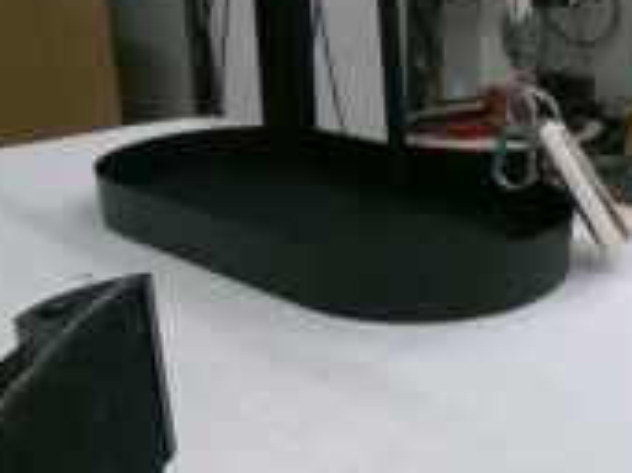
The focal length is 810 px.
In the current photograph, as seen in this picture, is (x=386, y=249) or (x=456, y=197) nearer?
(x=386, y=249)

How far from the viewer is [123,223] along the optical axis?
1.472 feet

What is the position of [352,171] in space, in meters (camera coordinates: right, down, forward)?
(0.026, -0.042, 0.532)

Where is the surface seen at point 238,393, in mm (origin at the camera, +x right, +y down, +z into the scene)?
(-25, 55, 286)

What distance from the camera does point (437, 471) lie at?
234 mm

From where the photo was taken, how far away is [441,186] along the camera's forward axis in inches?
18.62

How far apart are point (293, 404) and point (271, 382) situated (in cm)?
1.9

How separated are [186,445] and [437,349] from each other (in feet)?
0.336

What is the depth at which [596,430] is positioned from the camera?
0.246m

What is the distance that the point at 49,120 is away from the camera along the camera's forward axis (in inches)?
84.90

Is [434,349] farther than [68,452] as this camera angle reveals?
Yes

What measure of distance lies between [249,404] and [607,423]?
12.0 centimetres

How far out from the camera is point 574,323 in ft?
1.057

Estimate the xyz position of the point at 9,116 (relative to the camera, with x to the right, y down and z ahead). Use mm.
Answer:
(-706, -281, 2068)

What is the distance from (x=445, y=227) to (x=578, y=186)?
0.295 feet

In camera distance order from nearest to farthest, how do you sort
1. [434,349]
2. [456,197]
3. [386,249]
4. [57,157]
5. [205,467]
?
[205,467] < [434,349] < [386,249] < [456,197] < [57,157]

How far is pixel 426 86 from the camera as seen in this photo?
11.164 feet

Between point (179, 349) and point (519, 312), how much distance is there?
140 mm

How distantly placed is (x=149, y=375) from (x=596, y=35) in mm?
3679

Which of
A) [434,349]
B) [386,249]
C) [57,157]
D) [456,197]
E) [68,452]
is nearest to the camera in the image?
[68,452]

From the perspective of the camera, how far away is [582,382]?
0.276 m

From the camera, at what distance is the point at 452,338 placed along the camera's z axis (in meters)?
0.317

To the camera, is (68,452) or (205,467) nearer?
(68,452)
